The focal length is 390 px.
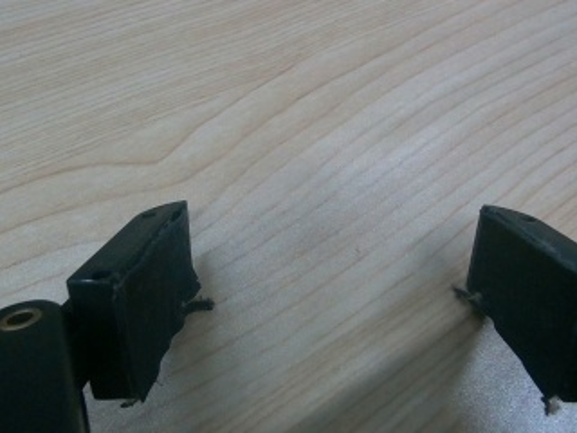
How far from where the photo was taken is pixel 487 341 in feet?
0.435

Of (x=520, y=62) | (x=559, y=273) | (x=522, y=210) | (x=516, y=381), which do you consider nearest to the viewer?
(x=559, y=273)

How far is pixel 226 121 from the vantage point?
0.162 metres

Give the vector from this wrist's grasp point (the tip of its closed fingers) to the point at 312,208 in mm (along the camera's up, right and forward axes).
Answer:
(11, -2, 36)

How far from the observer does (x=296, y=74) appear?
0.567ft

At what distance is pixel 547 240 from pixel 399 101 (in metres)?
0.106

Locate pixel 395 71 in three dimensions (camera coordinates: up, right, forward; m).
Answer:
(0.066, 0.049, 0.176)

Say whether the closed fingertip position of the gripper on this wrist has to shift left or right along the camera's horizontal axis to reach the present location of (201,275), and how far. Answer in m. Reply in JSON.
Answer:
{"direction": "left", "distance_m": 0.043}

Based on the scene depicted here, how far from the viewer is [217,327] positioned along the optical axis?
0.131 m

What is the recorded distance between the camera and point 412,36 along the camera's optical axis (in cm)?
18.5

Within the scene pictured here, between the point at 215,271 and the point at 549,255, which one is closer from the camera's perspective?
the point at 549,255

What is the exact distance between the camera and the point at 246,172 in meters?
0.154

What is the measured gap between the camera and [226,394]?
12.3 centimetres

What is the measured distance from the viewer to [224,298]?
135 millimetres

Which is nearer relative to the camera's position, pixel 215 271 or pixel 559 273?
pixel 559 273

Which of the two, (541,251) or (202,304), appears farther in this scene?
(202,304)

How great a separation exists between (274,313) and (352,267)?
32 mm

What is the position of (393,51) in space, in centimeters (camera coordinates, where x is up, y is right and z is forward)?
(7.7, 4.9, 18.1)

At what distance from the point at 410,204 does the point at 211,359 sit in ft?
0.300

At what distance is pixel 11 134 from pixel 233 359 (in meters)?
0.124

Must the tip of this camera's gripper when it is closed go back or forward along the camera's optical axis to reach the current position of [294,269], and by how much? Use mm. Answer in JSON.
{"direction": "forward", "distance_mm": 26}

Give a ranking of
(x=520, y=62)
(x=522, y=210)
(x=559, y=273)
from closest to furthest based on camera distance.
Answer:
(x=559, y=273)
(x=522, y=210)
(x=520, y=62)

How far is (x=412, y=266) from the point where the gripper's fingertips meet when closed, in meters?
0.045

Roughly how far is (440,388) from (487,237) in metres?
0.060

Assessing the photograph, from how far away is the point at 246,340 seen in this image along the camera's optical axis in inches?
5.11

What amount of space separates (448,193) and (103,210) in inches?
5.18

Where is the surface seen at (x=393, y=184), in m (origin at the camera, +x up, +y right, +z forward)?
(0.012, 0.042, 0.154)
